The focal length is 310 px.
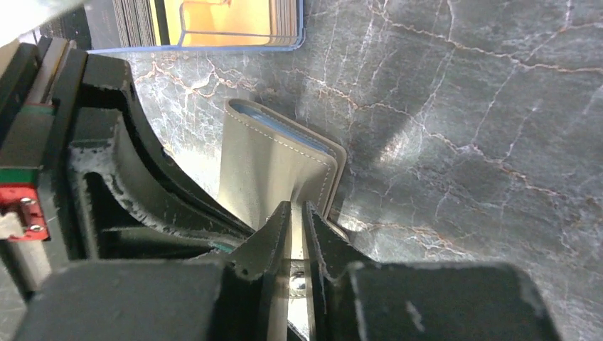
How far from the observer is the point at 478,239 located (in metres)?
0.12

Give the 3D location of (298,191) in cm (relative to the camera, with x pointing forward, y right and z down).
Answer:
(15.3, -0.1, 1.0)

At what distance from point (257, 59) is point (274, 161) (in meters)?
0.06

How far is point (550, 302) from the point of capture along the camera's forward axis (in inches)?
4.15

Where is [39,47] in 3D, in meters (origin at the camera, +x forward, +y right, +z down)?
(0.104, -0.089, -0.043)

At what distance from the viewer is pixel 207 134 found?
21.6 cm

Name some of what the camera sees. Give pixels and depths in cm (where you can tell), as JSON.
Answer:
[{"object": "clear box", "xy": [212, 22]}, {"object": "holder", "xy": [263, 163], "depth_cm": 16.1}]

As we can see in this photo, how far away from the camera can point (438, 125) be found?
0.11 m

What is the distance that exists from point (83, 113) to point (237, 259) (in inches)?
2.39

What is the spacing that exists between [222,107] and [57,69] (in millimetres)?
102

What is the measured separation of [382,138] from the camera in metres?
0.13

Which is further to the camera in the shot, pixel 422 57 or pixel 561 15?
pixel 422 57

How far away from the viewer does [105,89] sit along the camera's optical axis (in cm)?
9.2

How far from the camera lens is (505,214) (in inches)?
4.22

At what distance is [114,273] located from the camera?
0.03 meters

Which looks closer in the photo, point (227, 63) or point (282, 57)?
point (282, 57)

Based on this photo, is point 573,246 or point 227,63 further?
point 227,63

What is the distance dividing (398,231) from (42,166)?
127mm
